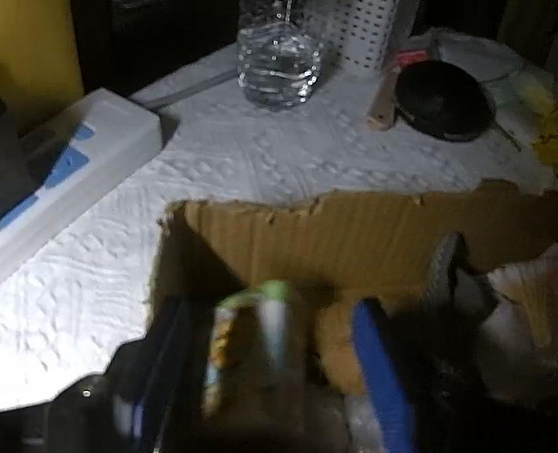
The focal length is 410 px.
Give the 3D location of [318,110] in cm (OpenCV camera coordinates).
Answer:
(3.4, -9.8, 33.5)

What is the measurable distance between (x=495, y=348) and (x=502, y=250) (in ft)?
0.217

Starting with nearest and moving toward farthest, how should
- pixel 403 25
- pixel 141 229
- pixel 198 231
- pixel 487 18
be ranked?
pixel 198 231
pixel 141 229
pixel 403 25
pixel 487 18

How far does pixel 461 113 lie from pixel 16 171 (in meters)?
0.322

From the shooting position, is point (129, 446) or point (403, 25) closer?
point (129, 446)

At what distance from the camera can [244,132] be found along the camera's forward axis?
30.6 cm

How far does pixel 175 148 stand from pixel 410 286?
0.186 metres

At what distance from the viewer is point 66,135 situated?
243mm

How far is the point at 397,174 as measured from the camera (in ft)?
0.964

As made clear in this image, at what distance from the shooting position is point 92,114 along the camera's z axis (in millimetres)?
260

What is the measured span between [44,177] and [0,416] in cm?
18.7

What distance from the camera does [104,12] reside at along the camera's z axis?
0.942ft

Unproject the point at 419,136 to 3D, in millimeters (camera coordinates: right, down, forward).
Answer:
(121, -76, 329)

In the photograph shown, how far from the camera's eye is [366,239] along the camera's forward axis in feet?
0.641

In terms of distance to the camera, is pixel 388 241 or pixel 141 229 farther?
pixel 141 229

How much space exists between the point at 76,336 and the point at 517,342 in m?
0.226

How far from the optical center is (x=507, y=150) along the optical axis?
33.7 cm

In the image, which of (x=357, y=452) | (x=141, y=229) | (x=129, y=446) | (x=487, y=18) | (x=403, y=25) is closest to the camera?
(x=129, y=446)

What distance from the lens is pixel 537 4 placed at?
596 mm

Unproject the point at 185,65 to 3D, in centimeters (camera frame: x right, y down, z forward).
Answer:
(-8.9, -15.2, 35.8)

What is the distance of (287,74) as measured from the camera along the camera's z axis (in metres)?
0.305

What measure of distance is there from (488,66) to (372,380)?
402 millimetres

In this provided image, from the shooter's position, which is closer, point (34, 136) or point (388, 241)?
point (388, 241)
